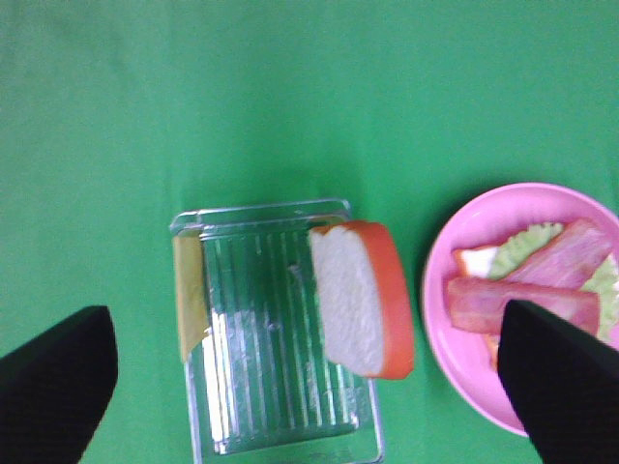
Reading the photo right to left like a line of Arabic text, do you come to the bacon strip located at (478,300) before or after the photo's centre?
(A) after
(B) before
(B) before

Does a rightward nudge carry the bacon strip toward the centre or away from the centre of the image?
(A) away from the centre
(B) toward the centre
(A) away from the centre

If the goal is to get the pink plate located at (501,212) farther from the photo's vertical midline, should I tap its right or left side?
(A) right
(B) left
(B) left

